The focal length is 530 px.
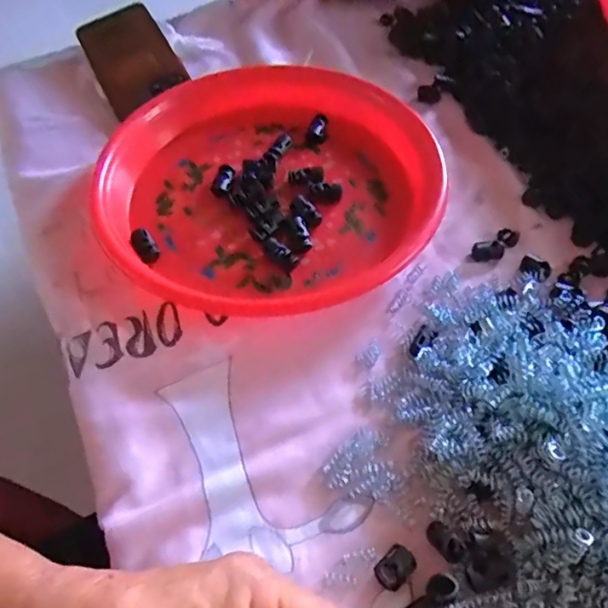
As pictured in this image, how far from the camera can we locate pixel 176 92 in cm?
40.2

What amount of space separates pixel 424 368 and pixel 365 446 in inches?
2.30

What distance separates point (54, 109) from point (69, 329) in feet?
0.663

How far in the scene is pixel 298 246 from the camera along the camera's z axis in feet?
1.178

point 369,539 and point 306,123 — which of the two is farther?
point 306,123

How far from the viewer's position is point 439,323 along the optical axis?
1.072 feet

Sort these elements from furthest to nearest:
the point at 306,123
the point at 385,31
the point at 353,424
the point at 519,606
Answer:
1. the point at 385,31
2. the point at 306,123
3. the point at 353,424
4. the point at 519,606

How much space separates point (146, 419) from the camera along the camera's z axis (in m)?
0.295

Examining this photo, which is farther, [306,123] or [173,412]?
[306,123]

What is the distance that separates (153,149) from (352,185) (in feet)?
0.514

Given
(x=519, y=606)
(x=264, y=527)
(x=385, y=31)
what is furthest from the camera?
(x=385, y=31)

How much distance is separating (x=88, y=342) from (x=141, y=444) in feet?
0.252

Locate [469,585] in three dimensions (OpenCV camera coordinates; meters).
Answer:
(0.077, 0.130, 0.244)

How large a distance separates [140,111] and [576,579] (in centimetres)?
39.6

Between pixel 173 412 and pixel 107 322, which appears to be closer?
pixel 173 412

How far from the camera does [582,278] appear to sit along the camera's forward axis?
348 millimetres

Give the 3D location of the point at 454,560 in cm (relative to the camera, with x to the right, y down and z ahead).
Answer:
(7.1, 12.1, 24.8)

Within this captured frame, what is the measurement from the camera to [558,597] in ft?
0.779

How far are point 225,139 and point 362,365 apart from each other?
0.712ft

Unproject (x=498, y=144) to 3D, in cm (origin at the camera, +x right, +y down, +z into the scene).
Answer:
(15.5, -12.7, 42.0)

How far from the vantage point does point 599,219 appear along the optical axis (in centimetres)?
36.6

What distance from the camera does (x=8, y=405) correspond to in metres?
1.549

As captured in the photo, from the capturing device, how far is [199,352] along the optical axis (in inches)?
12.79
